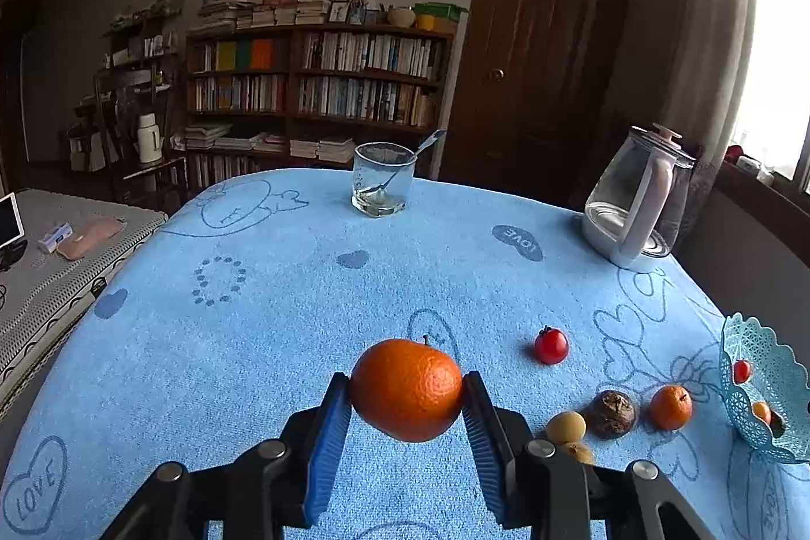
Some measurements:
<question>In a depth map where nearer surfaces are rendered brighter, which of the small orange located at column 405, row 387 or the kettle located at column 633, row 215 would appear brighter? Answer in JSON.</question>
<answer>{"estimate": "the small orange"}</answer>
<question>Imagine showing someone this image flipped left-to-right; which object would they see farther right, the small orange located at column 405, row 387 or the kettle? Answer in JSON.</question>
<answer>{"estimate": "the small orange"}</answer>
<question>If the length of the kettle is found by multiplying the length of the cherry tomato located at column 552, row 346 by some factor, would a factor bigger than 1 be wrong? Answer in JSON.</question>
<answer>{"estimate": "no"}</answer>
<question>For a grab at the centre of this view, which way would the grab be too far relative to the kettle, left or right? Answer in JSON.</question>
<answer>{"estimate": "left"}</answer>
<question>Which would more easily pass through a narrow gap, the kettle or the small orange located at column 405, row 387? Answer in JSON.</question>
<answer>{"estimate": "the small orange"}</answer>
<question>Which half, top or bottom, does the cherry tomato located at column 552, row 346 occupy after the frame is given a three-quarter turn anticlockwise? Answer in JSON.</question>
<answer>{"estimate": "bottom"}</answer>
